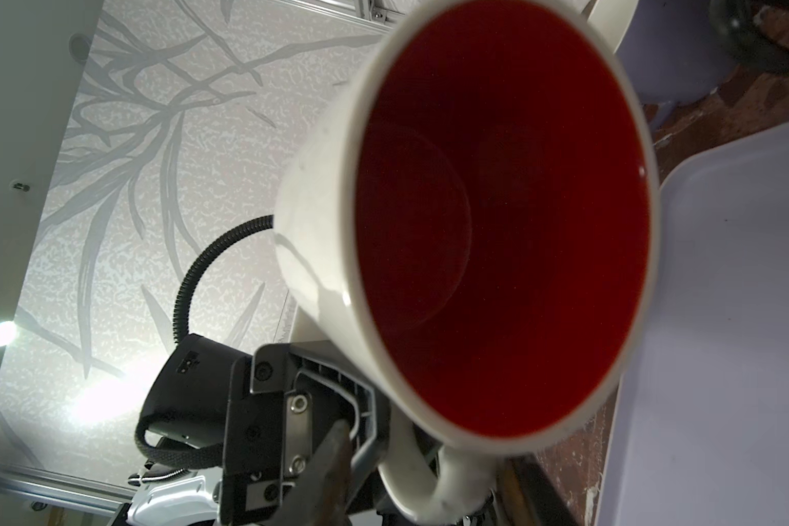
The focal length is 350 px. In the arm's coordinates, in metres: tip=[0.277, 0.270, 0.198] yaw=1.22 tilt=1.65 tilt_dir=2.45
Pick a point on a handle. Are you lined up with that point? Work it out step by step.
Handle: at (438, 500)
Where the gripper would land if lowered vertically: (420, 435)
Error right in the image ~ -0.003 m
Error up in the image ~ -0.016 m
Image right, in the arm's axes = (cos(yaw), sin(yaw)) = (cos(1.22), sin(1.22)) = (0.344, 0.939)
Image up, in the arm's axes = (-sin(yaw), cos(yaw)) = (-0.939, 0.344)
Move = error right * image right + error up * image up = -0.003 * (0.344, 0.939) + (-0.016) * (-0.939, 0.344) = (0.014, -0.008) m
Target = tip + move = (0.277, 0.270) + (0.014, -0.008) = (0.291, 0.262) m
Distance to move = sqrt(0.014**2 + (-0.008)**2) = 0.016 m
Lined up (within 0.02 m)? 0.016 < 0.02, so yes
